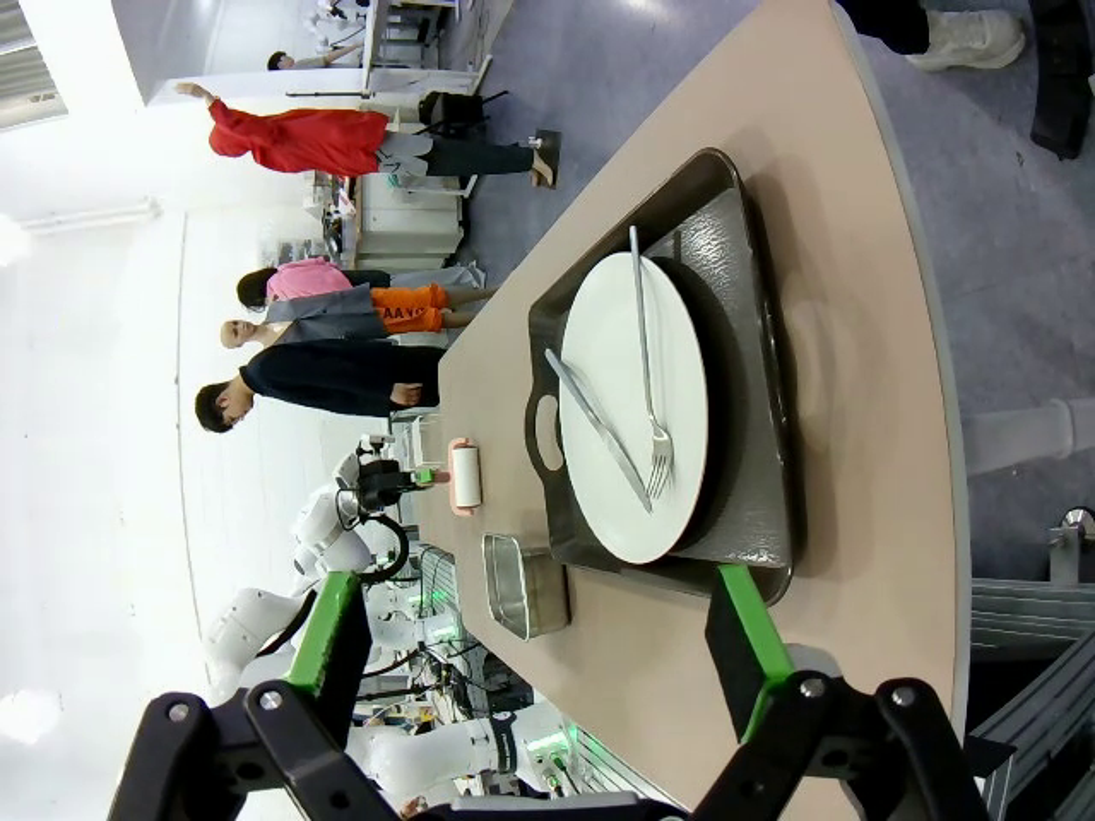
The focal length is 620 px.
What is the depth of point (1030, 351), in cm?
84.2
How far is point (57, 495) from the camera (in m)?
3.79
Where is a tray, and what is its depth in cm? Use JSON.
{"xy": [697, 223], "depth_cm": 42.6}
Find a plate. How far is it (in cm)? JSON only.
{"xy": [603, 325], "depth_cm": 54.4}
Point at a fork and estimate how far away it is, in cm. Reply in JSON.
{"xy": [662, 443], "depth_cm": 46.9}
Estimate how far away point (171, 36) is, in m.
3.23
